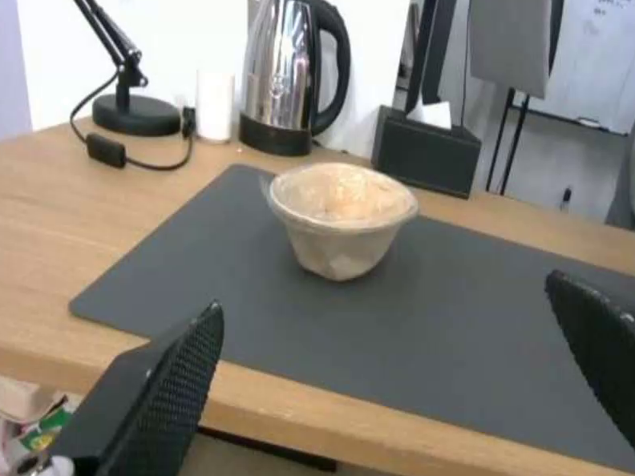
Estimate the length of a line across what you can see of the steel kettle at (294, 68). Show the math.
Physical size: about 19.9 cm
Edges: (245, 62), (349, 76)
Apparent size = sqrt((349 - 245)^2 + (76 - 62)^2) = 105 px
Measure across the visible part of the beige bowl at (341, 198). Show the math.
Physical size: about 14.0 cm
Edges: (324, 163), (374, 265)
Apparent size = sqrt((374 - 324)^2 + (265 - 163)^2) = 114 px
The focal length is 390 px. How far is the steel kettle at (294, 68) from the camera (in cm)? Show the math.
Distance from the camera = focal length * physical size / apparent size = 390 * 19.9 / 105 = 73.9 cm
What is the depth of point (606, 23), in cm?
240.2
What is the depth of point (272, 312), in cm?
35.6
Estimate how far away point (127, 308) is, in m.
0.31
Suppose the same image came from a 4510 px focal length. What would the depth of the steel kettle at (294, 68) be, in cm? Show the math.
Distance from the camera = focal length * physical size / apparent size = 4510 * 19.9 / 105 = 854.8 cm
